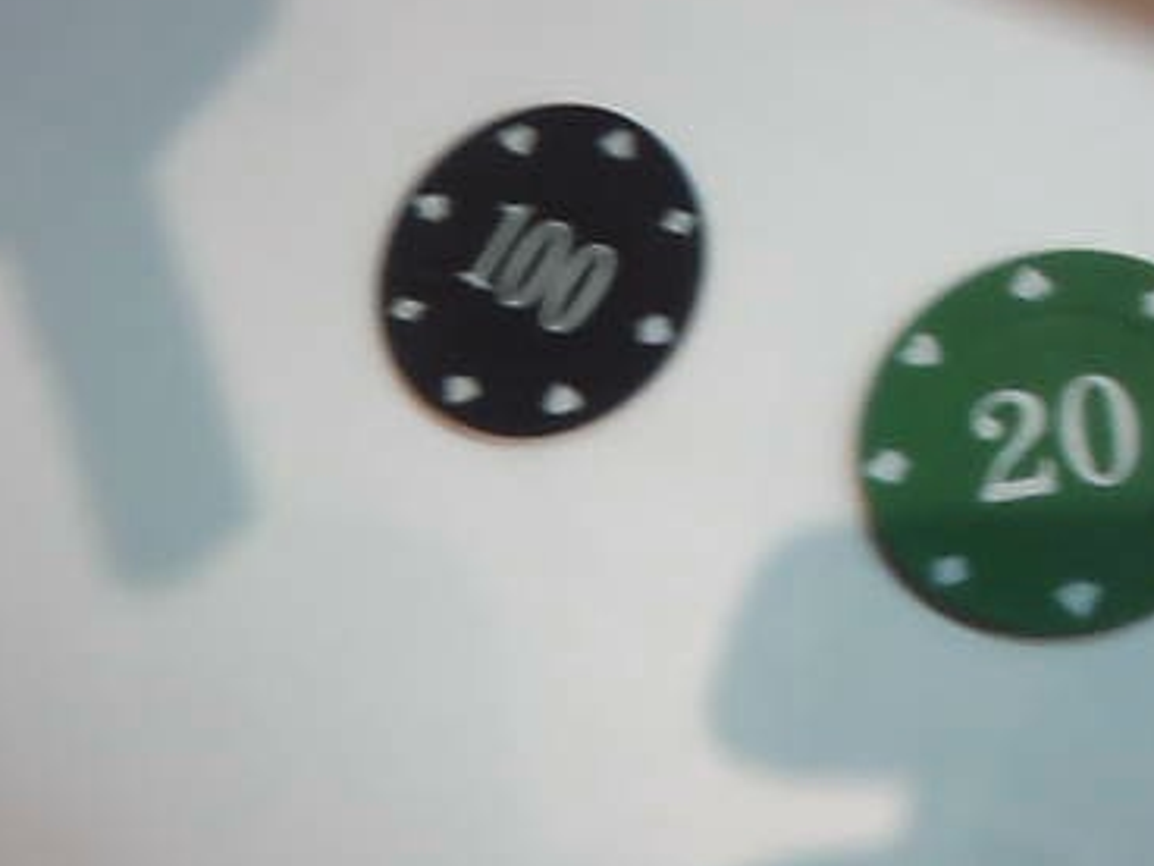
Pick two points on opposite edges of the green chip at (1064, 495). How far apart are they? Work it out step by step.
Physical size ≈ 3.9 cm
Edge pixels: (1064, 252), (1064, 635)
Apparent size = 635 - 252 = 383 px
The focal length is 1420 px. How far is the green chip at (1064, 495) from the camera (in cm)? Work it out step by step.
Distance from the camera = focal length · physical size / apparent size = 1420 · 3.9 / 383 = 14.5 cm
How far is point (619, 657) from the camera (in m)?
0.149
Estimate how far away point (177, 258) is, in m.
0.175
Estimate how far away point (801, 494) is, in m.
0.147
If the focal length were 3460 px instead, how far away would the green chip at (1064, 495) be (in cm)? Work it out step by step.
Distance from the camera = focal length · physical size / apparent size = 3460 · 3.9 / 383 = 35.2 cm
